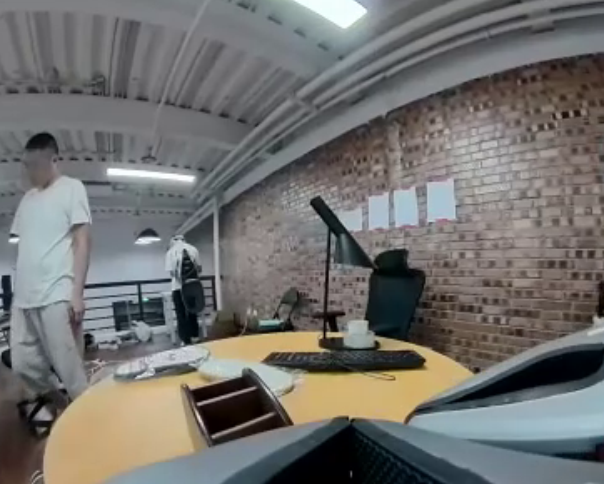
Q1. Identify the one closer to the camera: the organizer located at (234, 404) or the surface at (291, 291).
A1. the organizer located at (234, 404)

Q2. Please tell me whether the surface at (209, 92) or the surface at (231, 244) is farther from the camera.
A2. the surface at (231, 244)

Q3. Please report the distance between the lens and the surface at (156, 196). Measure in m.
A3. roughly 5.16 m

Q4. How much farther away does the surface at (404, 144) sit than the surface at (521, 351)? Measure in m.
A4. roughly 0.89 m

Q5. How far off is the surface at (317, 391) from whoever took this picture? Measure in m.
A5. roughly 0.50 m

